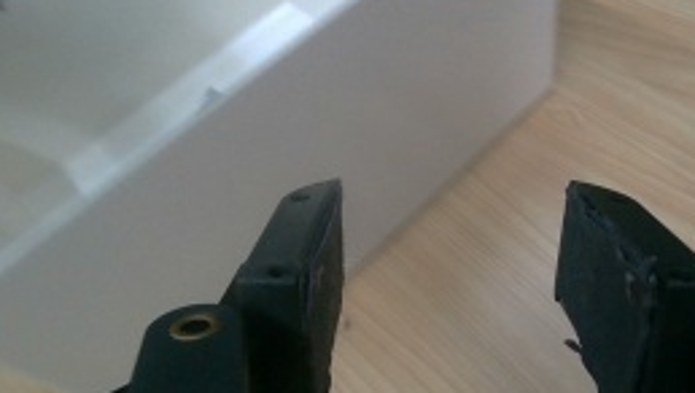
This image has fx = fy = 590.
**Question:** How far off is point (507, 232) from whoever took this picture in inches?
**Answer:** 11.6 inches.

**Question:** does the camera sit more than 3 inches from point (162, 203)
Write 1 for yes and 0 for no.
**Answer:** 1

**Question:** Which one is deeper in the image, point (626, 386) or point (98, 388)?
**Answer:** It's point (98, 388).

